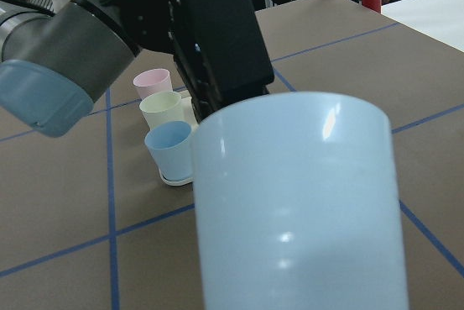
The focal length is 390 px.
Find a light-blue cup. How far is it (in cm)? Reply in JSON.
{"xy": [166, 141], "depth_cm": 66.3}
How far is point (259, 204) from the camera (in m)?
0.128
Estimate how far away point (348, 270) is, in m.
0.122
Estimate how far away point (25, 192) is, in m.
0.693
